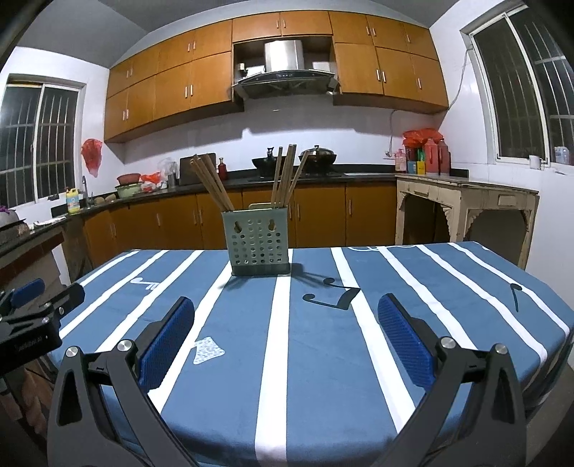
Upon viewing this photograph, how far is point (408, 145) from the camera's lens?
1.840 m

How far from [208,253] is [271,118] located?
1800mm

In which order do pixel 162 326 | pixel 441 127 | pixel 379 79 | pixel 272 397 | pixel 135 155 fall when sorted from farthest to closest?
pixel 135 155 → pixel 441 127 → pixel 379 79 → pixel 272 397 → pixel 162 326

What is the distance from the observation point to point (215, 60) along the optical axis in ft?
4.841

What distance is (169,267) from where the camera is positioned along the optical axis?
52.0 cm

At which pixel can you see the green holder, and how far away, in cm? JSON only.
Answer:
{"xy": [258, 244], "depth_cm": 45.6}

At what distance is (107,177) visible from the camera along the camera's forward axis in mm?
1899

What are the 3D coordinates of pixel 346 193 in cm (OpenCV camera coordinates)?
(43.4, -29.3, 156.3)

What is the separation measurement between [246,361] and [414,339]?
229 mm

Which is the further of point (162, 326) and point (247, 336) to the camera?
point (247, 336)

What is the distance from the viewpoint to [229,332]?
29.4 centimetres

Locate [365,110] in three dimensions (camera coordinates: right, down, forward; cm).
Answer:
(78.1, -122.9, 187.4)

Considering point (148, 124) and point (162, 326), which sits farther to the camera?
point (148, 124)

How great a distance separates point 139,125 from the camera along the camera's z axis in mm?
1676

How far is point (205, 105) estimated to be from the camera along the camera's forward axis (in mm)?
1612

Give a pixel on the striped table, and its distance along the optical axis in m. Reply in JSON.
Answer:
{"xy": [323, 359], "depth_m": 0.239}

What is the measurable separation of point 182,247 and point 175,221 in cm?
23.2

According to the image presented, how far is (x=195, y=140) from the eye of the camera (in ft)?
6.737

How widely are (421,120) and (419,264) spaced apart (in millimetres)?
2197
